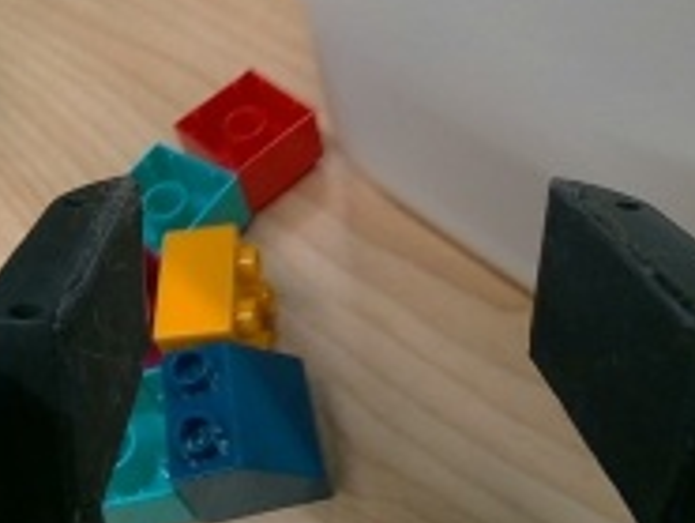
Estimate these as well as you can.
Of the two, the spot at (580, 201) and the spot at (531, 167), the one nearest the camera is the spot at (580, 201).
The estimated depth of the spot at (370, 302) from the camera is 22.4 cm.
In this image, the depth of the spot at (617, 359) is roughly 8.9 cm.
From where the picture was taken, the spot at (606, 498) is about 18.8 cm away.
